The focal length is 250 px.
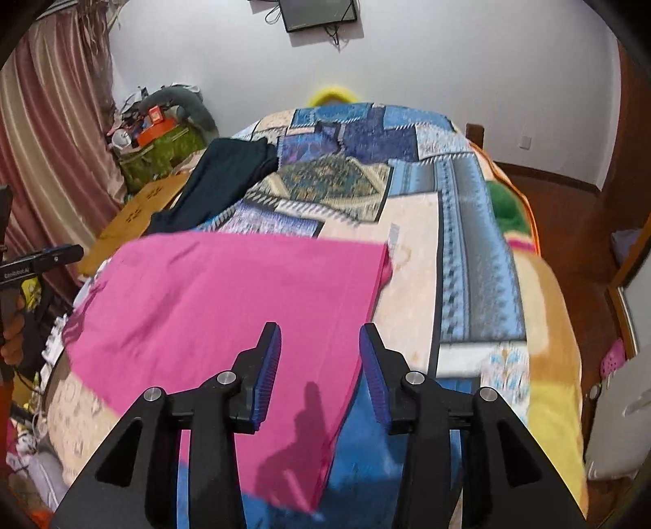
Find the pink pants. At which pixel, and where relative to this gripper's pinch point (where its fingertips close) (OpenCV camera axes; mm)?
(228,309), offset (-79, -1, 78)

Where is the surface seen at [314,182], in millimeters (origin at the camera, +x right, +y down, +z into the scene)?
(-7, -149, 413)

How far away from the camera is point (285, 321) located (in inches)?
8.09

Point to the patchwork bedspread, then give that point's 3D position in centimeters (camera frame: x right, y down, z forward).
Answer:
[456,261], at (14.8, -0.9, 24.1)

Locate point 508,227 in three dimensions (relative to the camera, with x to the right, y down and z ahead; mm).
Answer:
(267, -59, 275)

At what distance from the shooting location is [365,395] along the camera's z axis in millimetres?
173

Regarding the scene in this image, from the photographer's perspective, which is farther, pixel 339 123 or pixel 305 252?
pixel 339 123

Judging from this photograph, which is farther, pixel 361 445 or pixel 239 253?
pixel 239 253

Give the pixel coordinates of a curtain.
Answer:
[45,134]

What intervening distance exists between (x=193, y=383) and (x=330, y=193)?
0.337m

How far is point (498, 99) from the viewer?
93.8 centimetres

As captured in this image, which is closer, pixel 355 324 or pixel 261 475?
pixel 261 475

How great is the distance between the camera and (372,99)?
1.213m

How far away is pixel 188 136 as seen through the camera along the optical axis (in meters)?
1.434

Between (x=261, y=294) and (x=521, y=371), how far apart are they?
0.776 feet

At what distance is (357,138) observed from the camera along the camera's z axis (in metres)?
0.592

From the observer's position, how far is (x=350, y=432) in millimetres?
150

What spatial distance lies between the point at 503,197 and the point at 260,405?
1.373ft

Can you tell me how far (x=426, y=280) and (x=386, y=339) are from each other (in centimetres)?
7.9

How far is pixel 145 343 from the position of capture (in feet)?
0.551
